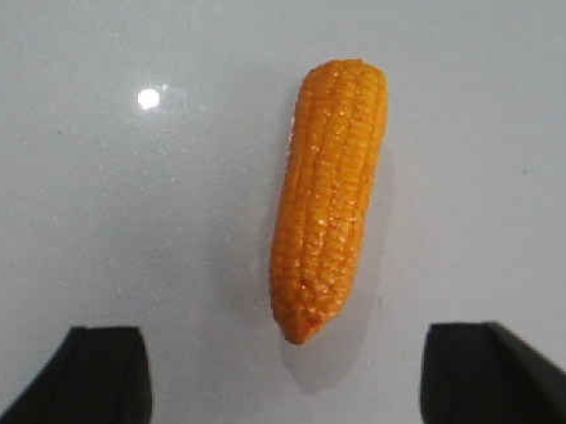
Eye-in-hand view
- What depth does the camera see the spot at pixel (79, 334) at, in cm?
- 10.5 centimetres.
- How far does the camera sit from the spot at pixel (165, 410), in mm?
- 279 millimetres.
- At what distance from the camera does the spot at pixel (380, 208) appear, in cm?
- 32.0 centimetres.
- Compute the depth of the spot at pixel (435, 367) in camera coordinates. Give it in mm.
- 105 millimetres.
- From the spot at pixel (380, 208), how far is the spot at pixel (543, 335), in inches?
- 3.7 inches.
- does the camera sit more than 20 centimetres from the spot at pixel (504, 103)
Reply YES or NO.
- YES.
